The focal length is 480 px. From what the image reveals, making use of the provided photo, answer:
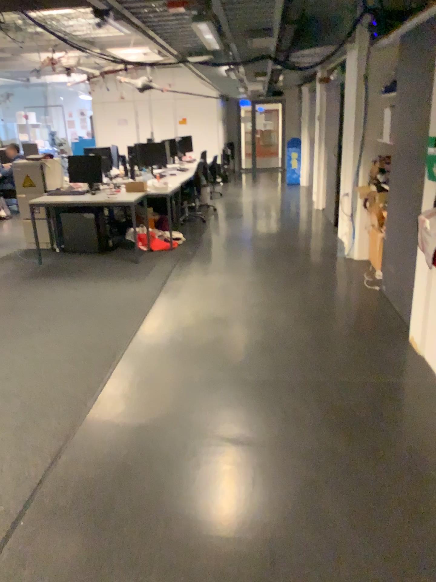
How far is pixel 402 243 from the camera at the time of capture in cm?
363

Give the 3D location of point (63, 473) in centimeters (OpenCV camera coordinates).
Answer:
(-69, 85, 217)

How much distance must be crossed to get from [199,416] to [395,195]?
2.22 meters

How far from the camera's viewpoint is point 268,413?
2564mm

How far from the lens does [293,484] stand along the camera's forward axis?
2.05 metres

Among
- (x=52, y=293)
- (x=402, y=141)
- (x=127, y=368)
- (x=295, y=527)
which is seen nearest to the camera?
(x=295, y=527)

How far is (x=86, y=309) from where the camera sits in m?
4.12

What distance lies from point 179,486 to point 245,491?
0.93 feet

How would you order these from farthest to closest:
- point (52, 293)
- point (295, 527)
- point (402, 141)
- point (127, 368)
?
point (52, 293), point (402, 141), point (127, 368), point (295, 527)

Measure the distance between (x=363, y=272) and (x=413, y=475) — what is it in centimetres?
297

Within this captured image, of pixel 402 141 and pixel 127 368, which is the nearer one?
pixel 127 368

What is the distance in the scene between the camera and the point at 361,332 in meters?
3.49

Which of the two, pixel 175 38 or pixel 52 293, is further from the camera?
pixel 52 293

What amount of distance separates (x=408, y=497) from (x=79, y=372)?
6.59 feet

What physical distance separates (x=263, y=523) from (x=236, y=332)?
5.94ft

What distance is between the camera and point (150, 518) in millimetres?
1899

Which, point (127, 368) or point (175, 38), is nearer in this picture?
point (127, 368)

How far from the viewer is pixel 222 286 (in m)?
4.52

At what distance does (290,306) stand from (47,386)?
79.3 inches

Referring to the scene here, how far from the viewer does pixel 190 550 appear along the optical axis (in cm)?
175

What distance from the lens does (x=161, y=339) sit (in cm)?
351

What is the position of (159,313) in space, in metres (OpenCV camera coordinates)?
(-0.48, 0.24, 3.96)

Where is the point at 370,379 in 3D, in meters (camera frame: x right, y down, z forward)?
(0.91, 0.56, 2.84)
